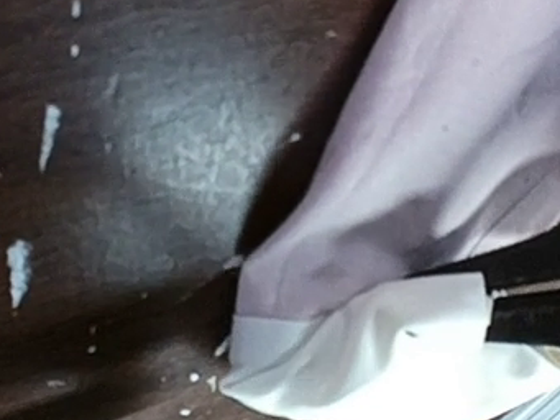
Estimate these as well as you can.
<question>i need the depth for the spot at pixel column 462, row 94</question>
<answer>Approx. 110 millimetres</answer>
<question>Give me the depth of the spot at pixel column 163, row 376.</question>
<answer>Approx. 106 millimetres</answer>
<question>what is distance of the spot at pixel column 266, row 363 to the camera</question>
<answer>Approx. 106 millimetres</answer>
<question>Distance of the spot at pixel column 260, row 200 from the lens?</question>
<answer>Approx. 100 millimetres</answer>
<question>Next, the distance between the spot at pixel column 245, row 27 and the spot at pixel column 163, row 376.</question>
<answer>Approx. 68 millimetres</answer>
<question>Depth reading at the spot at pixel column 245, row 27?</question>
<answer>Approx. 84 millimetres</answer>
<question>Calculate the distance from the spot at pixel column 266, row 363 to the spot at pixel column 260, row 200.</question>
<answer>Approx. 32 millimetres</answer>
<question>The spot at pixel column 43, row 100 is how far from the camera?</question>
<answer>Approx. 72 millimetres</answer>
